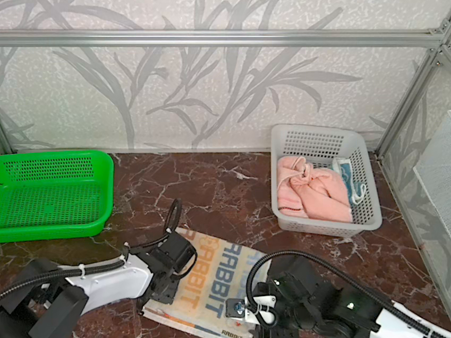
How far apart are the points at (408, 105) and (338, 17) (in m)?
0.362
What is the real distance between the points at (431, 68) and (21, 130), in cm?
117.2
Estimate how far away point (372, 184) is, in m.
1.027
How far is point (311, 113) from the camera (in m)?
1.189
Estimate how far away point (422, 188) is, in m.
0.898
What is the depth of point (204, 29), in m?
0.978
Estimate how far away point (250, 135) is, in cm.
124.6
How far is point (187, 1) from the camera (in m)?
0.925
